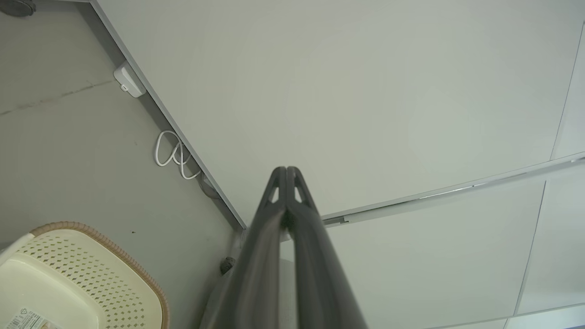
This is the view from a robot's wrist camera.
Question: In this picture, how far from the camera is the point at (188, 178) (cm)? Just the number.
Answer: 83

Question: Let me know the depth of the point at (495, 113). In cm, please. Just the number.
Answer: 66

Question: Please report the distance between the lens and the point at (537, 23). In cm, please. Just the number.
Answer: 53

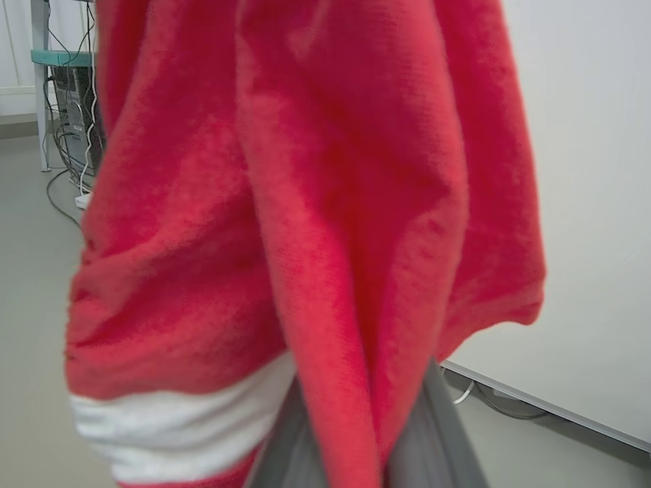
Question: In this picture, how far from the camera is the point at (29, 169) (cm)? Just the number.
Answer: 183

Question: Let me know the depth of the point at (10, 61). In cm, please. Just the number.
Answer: 214

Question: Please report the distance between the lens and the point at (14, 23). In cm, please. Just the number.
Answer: 203

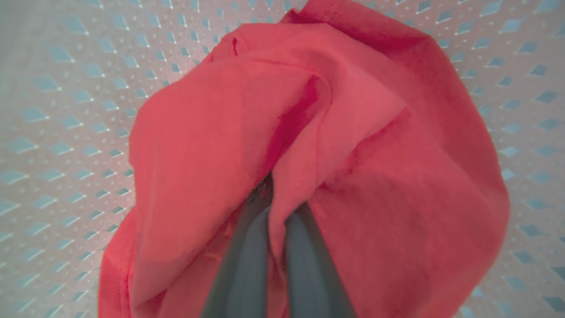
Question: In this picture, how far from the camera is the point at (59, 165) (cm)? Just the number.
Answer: 10

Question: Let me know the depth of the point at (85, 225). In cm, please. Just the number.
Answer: 13

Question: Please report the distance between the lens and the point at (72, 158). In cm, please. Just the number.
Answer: 11

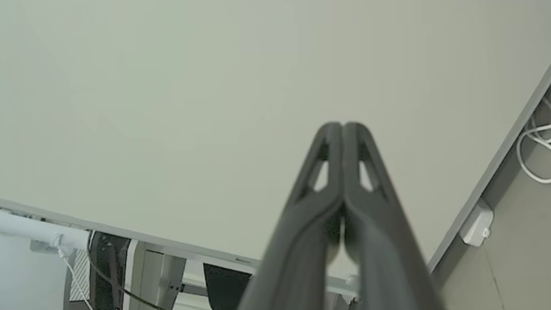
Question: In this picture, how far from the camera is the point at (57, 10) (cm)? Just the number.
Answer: 74

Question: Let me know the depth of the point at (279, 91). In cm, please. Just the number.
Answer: 78

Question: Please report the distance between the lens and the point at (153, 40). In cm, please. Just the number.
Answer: 75

